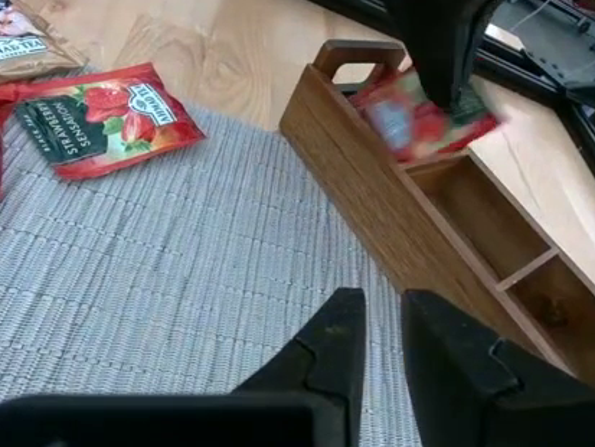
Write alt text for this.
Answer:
Tea sachets and a compartmented wooden box on a table with a woven mat, seen from a gripper's camera.
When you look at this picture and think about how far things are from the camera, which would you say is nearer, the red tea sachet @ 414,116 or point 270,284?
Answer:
point 270,284
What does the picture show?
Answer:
A dark gripper holds a blurry red packet over a wooden box with compartments, while a red strawberry sachet and other packets lie on a woven grey-blue mat on a wooden table.
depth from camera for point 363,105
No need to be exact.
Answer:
28 centimetres
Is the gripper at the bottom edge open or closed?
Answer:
The gripper's jaws are slightly open, with a narrow gap between them.
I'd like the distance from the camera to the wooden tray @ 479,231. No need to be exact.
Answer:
28 centimetres
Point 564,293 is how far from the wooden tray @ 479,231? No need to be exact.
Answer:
6 centimetres
